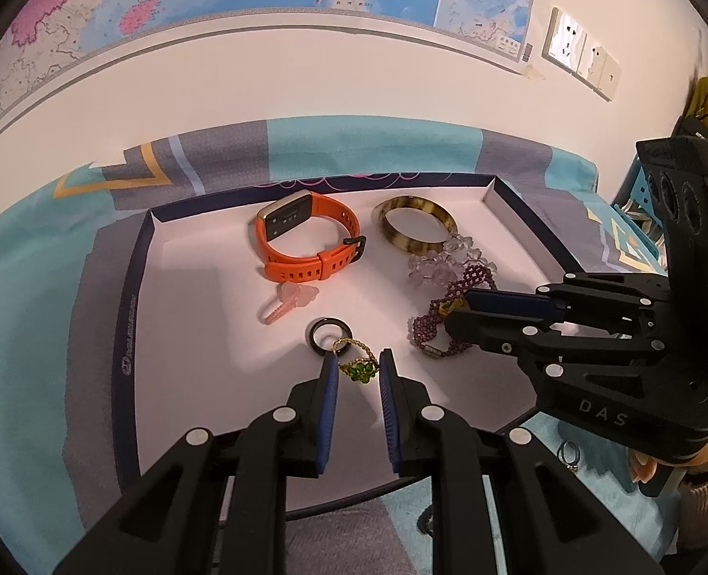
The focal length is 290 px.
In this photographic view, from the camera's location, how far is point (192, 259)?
0.168 meters

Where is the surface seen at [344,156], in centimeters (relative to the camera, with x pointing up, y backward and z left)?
(12.9, -26.4, 0.9)

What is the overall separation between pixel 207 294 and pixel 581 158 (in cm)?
62.0

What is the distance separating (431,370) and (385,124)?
0.239 metres

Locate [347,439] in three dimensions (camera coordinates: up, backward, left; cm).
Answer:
(-6.8, -11.7, 0.3)

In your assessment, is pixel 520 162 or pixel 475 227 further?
pixel 520 162

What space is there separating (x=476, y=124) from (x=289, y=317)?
12.83 inches

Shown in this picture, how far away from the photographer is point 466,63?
0.755 feet

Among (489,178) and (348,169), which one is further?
(348,169)

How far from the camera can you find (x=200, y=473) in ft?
0.171

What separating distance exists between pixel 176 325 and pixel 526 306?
19.0 centimetres

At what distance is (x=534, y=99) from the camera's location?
0.919 feet

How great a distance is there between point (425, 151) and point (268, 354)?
26.6 cm

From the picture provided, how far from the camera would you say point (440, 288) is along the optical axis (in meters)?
0.177

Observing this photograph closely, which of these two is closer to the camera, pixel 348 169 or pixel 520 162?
pixel 348 169

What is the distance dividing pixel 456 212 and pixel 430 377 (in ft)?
0.516

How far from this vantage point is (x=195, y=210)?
0.563 feet

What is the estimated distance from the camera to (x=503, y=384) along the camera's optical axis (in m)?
0.141

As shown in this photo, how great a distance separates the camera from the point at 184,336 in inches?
5.32

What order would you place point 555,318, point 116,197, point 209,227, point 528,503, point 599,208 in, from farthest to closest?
point 599,208 → point 116,197 → point 209,227 → point 555,318 → point 528,503

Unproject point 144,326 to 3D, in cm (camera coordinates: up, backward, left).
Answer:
(-2.1, -12.3, 11.2)

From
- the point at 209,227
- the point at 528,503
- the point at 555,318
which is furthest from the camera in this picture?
the point at 209,227

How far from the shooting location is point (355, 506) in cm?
9.8
